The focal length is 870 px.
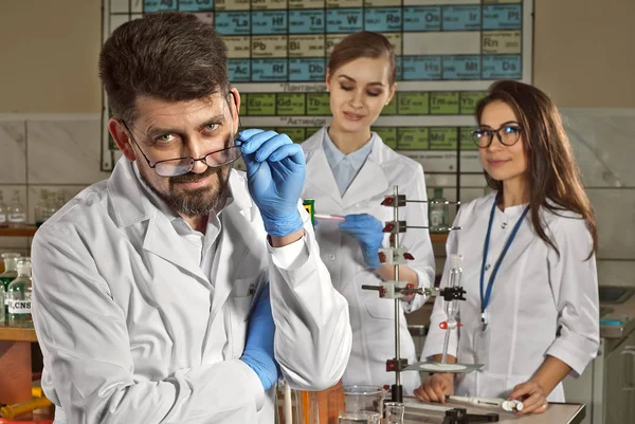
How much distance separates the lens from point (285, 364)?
156cm

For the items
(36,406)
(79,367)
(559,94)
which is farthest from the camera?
(559,94)

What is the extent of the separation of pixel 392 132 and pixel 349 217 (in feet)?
6.50

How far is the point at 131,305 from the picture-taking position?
4.92ft

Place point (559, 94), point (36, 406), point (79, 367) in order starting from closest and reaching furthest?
point (79, 367), point (36, 406), point (559, 94)

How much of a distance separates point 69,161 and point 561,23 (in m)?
2.71

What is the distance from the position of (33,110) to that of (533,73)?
107 inches

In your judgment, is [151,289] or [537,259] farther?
[537,259]

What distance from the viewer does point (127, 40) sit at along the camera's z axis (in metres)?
1.42

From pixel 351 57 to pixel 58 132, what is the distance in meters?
2.59

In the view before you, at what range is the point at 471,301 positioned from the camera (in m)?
2.51

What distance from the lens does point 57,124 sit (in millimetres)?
4812

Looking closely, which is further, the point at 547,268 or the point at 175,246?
the point at 547,268

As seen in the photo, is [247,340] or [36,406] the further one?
[36,406]

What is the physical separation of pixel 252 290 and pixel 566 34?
10.5 ft

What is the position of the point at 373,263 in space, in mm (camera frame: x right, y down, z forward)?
(169, 158, 2650)

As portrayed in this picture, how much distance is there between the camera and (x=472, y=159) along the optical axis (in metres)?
4.48

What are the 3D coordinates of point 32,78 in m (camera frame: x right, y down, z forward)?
(-1.60, -0.75, 4.88)

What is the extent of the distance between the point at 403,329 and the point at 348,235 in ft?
1.11

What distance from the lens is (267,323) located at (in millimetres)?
1593

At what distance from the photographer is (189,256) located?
156 cm

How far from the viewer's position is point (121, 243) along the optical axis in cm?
152

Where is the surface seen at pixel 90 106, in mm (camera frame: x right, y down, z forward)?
(-1251, -583, 4805)
